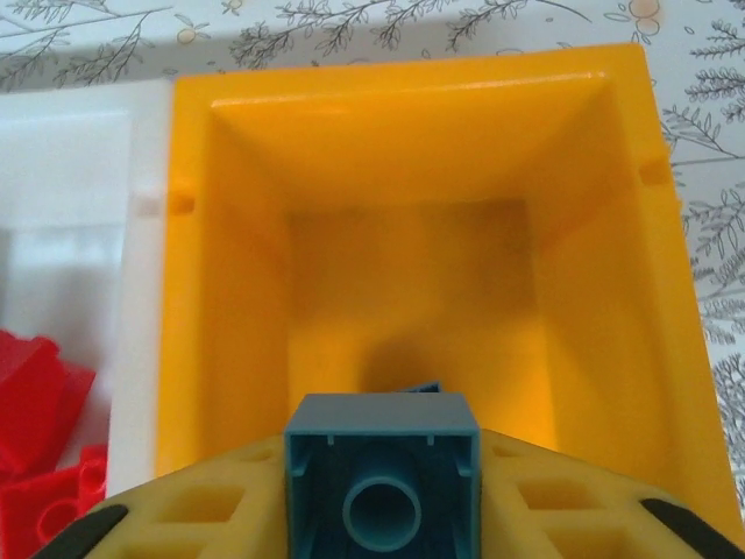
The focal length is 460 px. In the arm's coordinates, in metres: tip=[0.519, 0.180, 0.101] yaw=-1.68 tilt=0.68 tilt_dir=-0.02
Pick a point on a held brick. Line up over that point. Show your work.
Held brick: pixel (382, 465)
Spot straight below the gripper: (381, 452)
Gap right in the picture ≈ 0.001 m
Gap up in the picture ≈ 0.000 m
Picture right, in the arm's axes = (cos(yaw), sin(yaw)) = (cos(-1.68), sin(-1.68)) = (-0.109, -0.994)
Picture up, in the arm's axes = (-sin(yaw), cos(yaw)) = (0.994, -0.109)
Move = gap right · picture right + gap up · picture up = 0.001 · (-0.109, -0.994) + 0.000 · (0.994, -0.109) = (0.000, -0.001) m
New position = tip + move = (0.519, 0.180) + (0.000, -0.001) = (0.519, 0.179) m
Distance to move = √(0.000² + (-0.001)²) = 0.001 m
Lined up before the move (within 0.02 m)? 0.001 < 0.02, so yes
